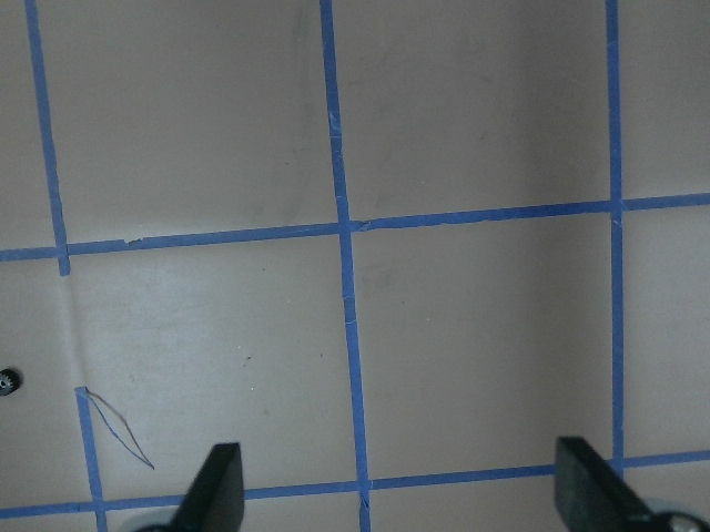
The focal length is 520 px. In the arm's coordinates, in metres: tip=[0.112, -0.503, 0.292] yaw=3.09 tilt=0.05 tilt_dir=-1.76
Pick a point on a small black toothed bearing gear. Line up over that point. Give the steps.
Small black toothed bearing gear: at (11, 381)
Going straight down, the gripper lands at: (369, 310)
Offset right in the picture ≈ -0.320 m
Offset up in the picture ≈ -0.057 m
Picture right, in the arm's axes = (cos(yaw), sin(yaw)) = (cos(3.09), sin(3.09)) = (-0.999, 0.052)
Picture up, in the arm's axes = (-sin(yaw), cos(yaw)) = (-0.052, -0.999)
Move = offset right × picture right + offset up × picture up = -0.320 × (-0.999, 0.052) + (-0.057) × (-0.052, -0.999) = (0.323, 0.040) m
New position = tip + move = (0.112, -0.503) + (0.323, 0.040) = (0.435, -0.463) m
Length of the move = √(0.323² + 0.040²) = 0.325 m
Lined up to begin with (within 0.02 m)? 0.325 ≥ 0.02, so no
